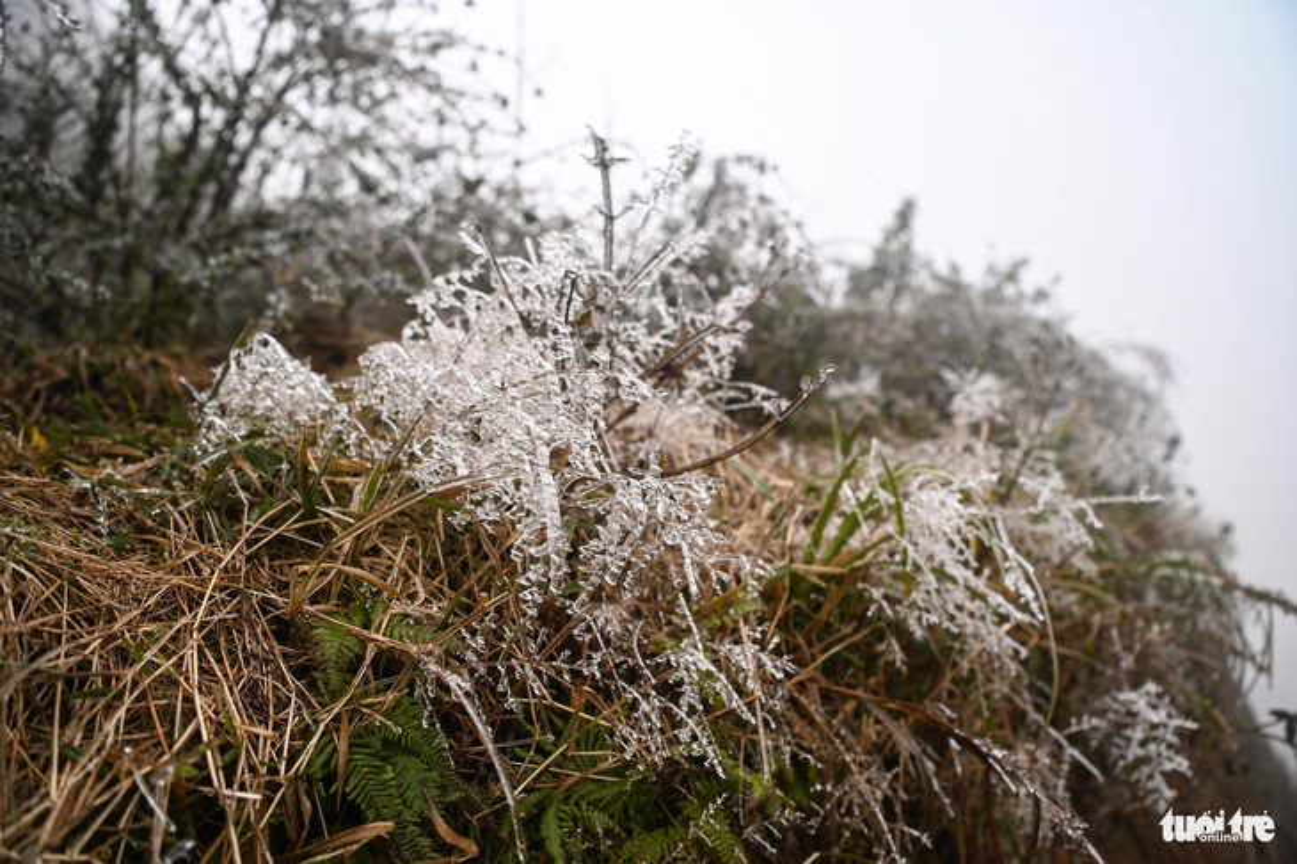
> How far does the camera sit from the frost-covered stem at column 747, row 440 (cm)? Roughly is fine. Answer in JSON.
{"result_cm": 70}
